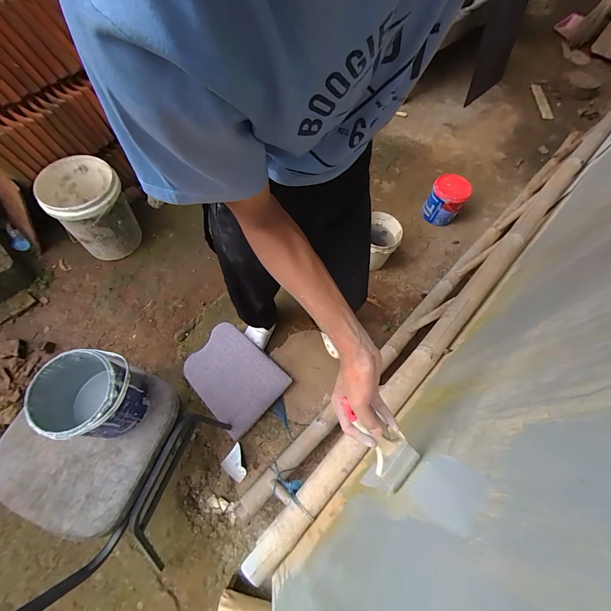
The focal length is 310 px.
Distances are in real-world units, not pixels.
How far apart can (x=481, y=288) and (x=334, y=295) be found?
727 mm

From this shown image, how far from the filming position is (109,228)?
1328mm

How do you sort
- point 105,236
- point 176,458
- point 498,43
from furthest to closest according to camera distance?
1. point 498,43
2. point 105,236
3. point 176,458

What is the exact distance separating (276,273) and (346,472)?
56.2cm

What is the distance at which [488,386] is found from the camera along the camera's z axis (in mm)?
499

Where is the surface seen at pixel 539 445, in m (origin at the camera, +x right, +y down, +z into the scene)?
(0.218, 0.132, 0.299)

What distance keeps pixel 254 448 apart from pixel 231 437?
99mm

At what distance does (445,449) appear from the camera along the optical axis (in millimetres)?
448

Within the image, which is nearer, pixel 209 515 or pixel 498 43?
pixel 209 515

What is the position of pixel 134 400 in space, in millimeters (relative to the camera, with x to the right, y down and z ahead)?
(-421, 233, 741)

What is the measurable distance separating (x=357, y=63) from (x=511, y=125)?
250.6 cm

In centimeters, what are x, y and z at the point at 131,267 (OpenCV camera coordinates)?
(-84.5, -18.0, 147.7)

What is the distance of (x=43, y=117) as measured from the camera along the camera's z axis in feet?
3.89

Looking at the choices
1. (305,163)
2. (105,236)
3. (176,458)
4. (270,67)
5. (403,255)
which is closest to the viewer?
(270,67)

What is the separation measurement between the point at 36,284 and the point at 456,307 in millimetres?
1716

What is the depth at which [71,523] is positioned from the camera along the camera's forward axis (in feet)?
2.24

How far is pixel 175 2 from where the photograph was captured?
0.17 meters

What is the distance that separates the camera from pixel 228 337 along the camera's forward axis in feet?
4.10

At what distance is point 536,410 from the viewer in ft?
1.15

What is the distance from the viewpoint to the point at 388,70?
343 millimetres

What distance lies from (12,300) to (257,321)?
1.10 metres

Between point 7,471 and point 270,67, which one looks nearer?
point 270,67

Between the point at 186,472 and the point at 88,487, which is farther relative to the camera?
the point at 186,472
